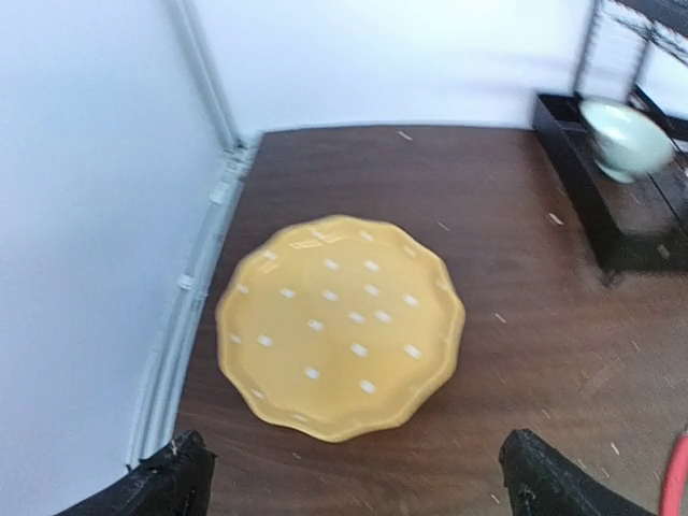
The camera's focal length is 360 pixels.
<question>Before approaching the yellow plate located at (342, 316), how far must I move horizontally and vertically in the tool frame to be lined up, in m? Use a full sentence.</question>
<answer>It's 0.014 m to the left and 0.073 m down in the gripper's frame.</answer>
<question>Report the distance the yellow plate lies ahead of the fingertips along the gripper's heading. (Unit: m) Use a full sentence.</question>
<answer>The forward distance from the fingertips along the gripper's pointing direction to the yellow plate is 0.189 m.</answer>
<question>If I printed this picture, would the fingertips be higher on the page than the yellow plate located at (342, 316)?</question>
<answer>No.</answer>
